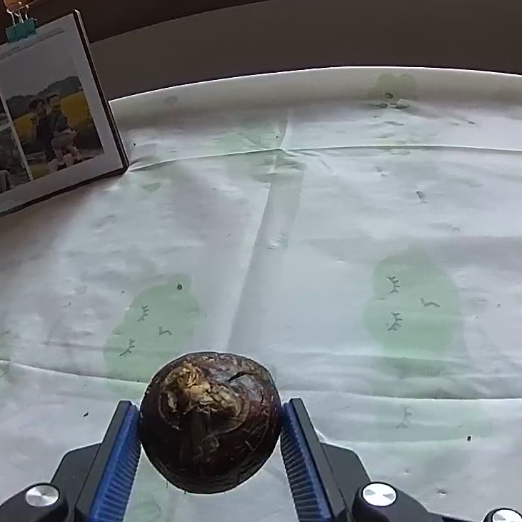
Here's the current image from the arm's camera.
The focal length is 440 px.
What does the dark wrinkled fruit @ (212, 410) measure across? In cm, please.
3.8

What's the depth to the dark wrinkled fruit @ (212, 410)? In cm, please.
10.9

